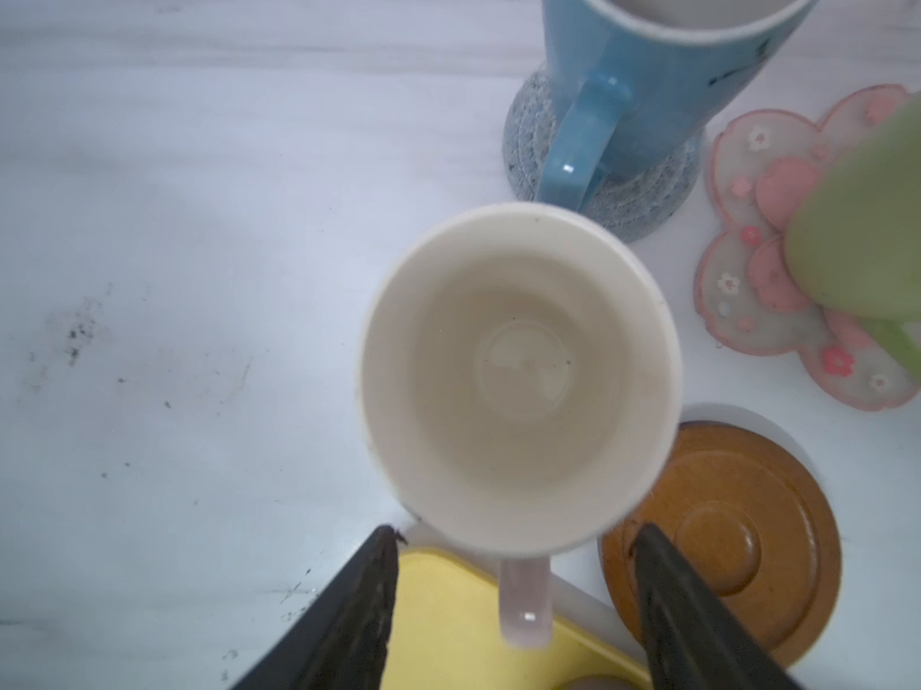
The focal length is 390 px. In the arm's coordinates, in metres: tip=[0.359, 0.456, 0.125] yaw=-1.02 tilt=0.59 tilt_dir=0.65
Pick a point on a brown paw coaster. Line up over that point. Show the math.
Brown paw coaster: pixel (735, 501)
Going straight down, the gripper lands at: (507, 546)
Gap right in the image ≈ 0.102 m
Gap up in the image ≈ -0.018 m, ignoring height (the point only appears above the landing spot because of the viewpoint)
Image right, in the arm's axes = (cos(yaw), sin(yaw)) = (cos(-1.02), sin(-1.02)) = (0.523, -0.852)
Image up, in the arm's axes = (-sin(yaw), cos(yaw)) = (0.852, 0.523)
Move = gap right × image right + gap up × image up = 0.102 × (0.523, -0.852) + (-0.018) × (0.852, 0.523) = (0.038, -0.096) m
New position = tip + move = (0.359, 0.456) + (0.038, -0.096) = (0.397, 0.360) m
Distance to move = √(0.038² + (-0.096)²) = 0.103 m
Lined up already (within 0.02 m)? 0.103 ≥ 0.02, so no
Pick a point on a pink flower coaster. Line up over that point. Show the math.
Pink flower coaster: pixel (774, 154)
Going straight down, the gripper lands at: (507, 546)
Gap right in the image ≈ 0.134 m
Gap up in the image ≈ 0.145 m
Image right, in the arm's axes = (cos(yaw), sin(yaw)) = (cos(-1.02), sin(-1.02)) = (0.523, -0.852)
Image up, in the arm's axes = (-sin(yaw), cos(yaw)) = (0.852, 0.523)
Move = gap right × image right + gap up × image up = 0.134 × (0.523, -0.852) + 0.145 × (0.852, 0.523) = (0.194, -0.038) m
New position = tip + move = (0.359, 0.456) + (0.194, -0.038) = (0.553, 0.418) m
Distance to move = √(0.194² + (-0.038)²) = 0.198 m
Lined up already (within 0.02 m)? 0.198 ≥ 0.02, so no
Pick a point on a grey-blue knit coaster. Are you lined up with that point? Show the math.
Grey-blue knit coaster: pixel (636, 204)
Going straight down, the gripper lands at: (507, 546)
Gap right in the image ≈ 0.060 m
Gap up in the image ≈ 0.121 m
Image right, in the arm's axes = (cos(yaw), sin(yaw)) = (cos(-1.02), sin(-1.02)) = (0.523, -0.852)
Image up, in the arm's axes = (-sin(yaw), cos(yaw)) = (0.852, 0.523)
Move = gap right × image right + gap up × image up = 0.060 × (0.523, -0.852) + 0.121 × (0.852, 0.523) = (0.134, 0.012) m
New position = tip + move = (0.359, 0.456) + (0.134, 0.012) = (0.493, 0.468) m
Distance to move = √(0.134² + 0.012²) = 0.135 m
Lined up (within 0.02 m)? 0.135 ≥ 0.02, so no
